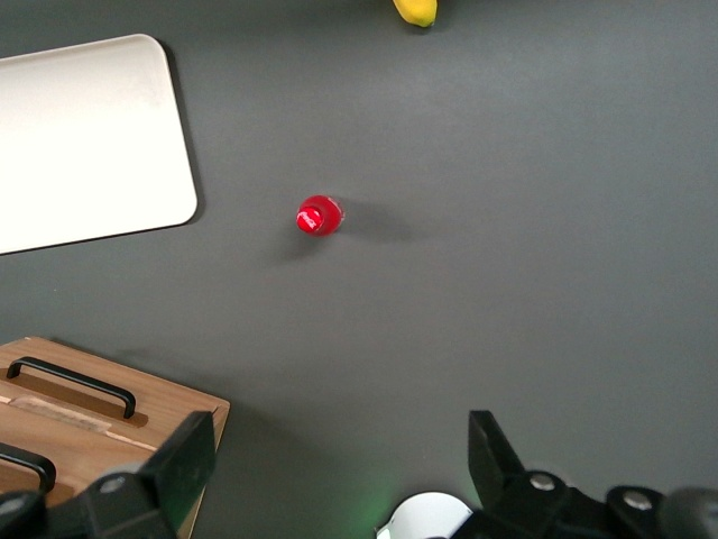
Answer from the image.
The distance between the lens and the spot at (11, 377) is 22.5 inches.
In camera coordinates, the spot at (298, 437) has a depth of 27.8 inches.
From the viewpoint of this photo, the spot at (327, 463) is 28.1 inches away.
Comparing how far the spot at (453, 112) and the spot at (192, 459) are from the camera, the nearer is the spot at (192, 459).
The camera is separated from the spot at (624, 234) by 25.3 inches.
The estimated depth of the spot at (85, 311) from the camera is 26.8 inches.
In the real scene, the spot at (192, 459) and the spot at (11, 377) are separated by 24.3 inches, point to point.
